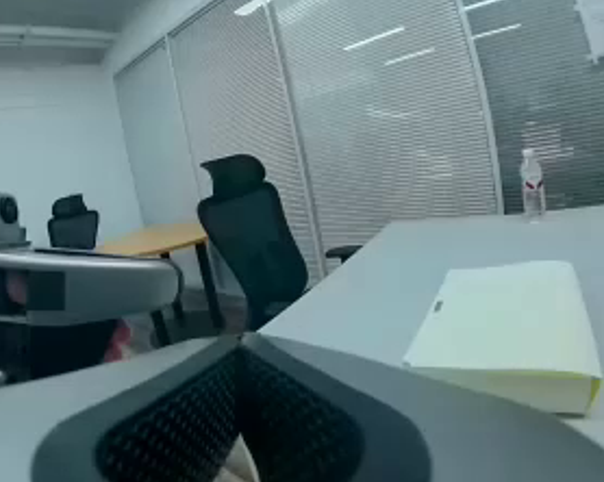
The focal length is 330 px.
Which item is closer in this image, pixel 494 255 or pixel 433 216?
pixel 494 255

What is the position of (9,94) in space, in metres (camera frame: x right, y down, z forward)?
(-2.824, -1.347, 2.215)

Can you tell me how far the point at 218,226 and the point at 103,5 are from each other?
345.1cm

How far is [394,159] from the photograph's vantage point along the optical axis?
1734 millimetres

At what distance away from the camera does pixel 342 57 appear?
1.68 meters

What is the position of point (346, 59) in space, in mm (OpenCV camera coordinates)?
(276, -1000, 1669)

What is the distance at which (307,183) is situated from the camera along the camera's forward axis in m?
2.07

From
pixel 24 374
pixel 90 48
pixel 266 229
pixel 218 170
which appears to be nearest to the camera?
pixel 24 374

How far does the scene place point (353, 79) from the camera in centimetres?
169.0

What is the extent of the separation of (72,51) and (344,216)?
3.37 meters

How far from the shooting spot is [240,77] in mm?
2072

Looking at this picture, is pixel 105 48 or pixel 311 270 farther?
pixel 105 48

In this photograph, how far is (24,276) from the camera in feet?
0.40

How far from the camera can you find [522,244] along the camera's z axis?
84.5 centimetres

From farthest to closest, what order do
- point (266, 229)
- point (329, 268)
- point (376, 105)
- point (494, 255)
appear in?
point (329, 268)
point (376, 105)
point (266, 229)
point (494, 255)

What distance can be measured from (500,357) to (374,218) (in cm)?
154.1

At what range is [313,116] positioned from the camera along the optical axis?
6.227 feet

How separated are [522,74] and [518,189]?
529 mm

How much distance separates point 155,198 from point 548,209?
3.13 metres

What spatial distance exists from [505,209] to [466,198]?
0.20 m

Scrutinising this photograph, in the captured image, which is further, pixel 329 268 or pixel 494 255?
pixel 329 268

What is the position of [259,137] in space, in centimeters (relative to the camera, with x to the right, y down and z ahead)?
(-28.1, -70.4, 215.3)

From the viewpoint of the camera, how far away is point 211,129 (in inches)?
93.29
